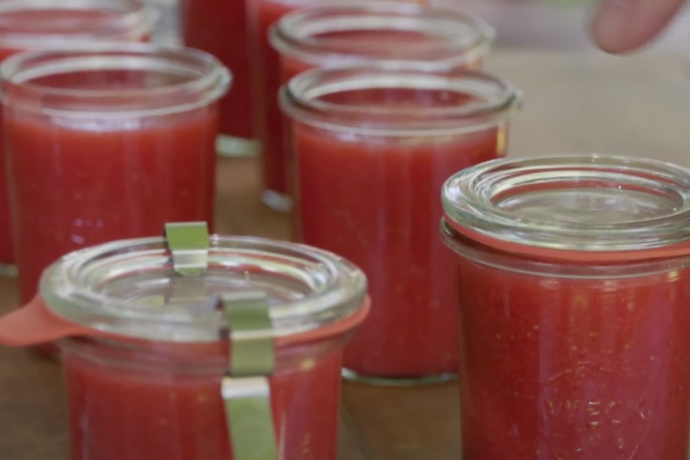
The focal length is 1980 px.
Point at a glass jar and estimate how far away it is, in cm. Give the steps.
Location: (392, 195)
Edge pixels: (387, 64), (399, 382)
Apparent span = √((399 − 387)² + (382 − 64)²) = 318 px
Real span ≈ 9.2 cm
Depth = focal length × real span / apparent span = 1980 × 9.2 / 318 = 57.3 cm
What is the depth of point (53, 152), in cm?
57.7
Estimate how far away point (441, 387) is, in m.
0.576
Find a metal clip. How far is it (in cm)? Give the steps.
Location: (188, 247)
Edge pixels: (183, 222), (195, 274)
Apparent span = √((195 − 183)² + (274 − 222)²) = 53 px
Real span ≈ 1.3 cm
Depth = focal length × real span / apparent span = 1980 × 1.3 / 53 = 48.6 cm
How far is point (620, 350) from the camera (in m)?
0.477
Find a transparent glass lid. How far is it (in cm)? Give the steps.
Location: (194, 300)
Edge pixels: (40, 290), (364, 284)
Apparent span = √((364 − 40)² + (290 − 284)²) = 324 px
Real span ≈ 7.8 cm
Depth = focal length × real span / apparent span = 1980 × 7.8 / 324 = 47.7 cm
